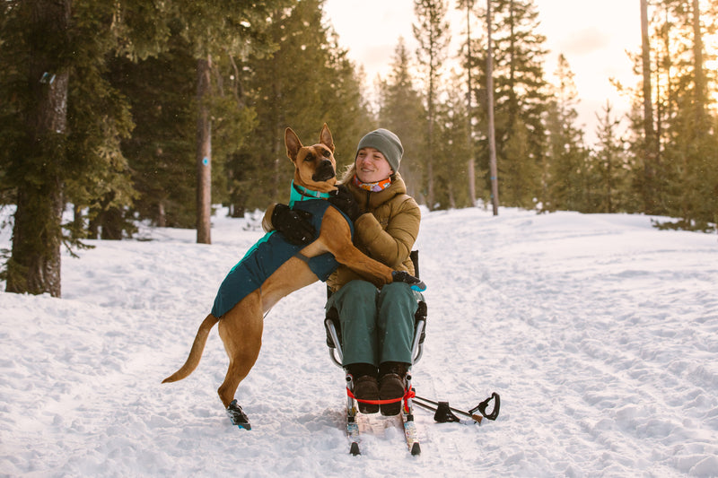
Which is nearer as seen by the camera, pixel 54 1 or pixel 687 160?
pixel 54 1

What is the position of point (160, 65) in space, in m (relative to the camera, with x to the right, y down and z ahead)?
(-5.01, -4.39, 11.97)

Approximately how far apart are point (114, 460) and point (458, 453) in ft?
5.89

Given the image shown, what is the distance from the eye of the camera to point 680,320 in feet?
14.6

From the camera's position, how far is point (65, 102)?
6258 millimetres

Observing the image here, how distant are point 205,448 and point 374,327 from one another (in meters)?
1.15

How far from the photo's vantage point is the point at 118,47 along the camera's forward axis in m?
7.30

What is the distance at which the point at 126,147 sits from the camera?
11.9 meters

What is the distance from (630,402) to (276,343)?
3.25m

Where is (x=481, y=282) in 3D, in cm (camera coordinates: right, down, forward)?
(212, 75, 821)

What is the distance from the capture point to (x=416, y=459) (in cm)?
248

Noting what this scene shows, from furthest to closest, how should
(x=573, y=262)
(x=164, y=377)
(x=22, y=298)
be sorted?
(x=573, y=262), (x=22, y=298), (x=164, y=377)

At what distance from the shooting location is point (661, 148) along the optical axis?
17.7 meters

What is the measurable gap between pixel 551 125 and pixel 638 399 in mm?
53387

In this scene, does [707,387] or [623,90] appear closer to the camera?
[707,387]

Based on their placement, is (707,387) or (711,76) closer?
(707,387)

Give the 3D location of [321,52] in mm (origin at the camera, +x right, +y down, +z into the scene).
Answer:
(-1550, -7769, 19750)

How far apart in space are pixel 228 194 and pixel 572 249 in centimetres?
1180

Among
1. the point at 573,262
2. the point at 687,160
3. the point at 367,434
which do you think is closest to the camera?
the point at 367,434

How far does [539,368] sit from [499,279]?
4239 millimetres

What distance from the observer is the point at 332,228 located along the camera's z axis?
9.39ft

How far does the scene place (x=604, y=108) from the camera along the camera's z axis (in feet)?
54.2

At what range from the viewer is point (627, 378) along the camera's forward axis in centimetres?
347
